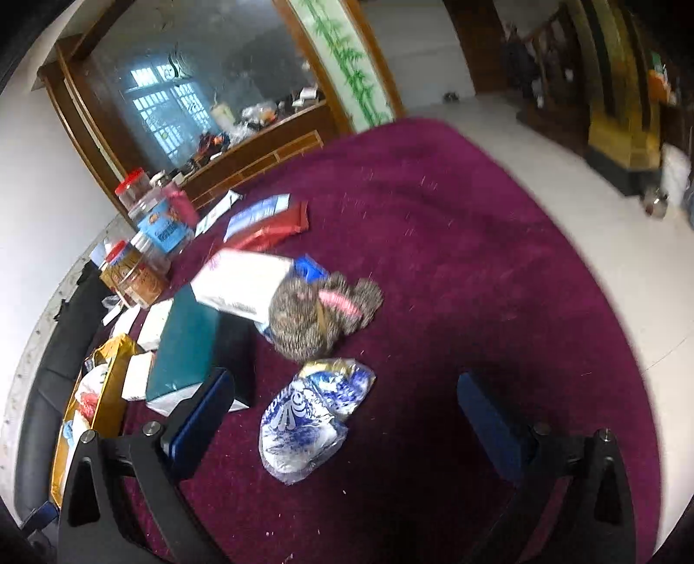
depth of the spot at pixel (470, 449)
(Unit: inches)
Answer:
4.4 in
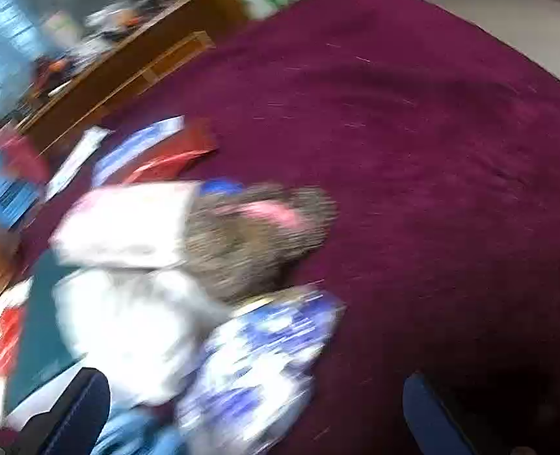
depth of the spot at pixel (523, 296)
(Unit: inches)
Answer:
5.3 in
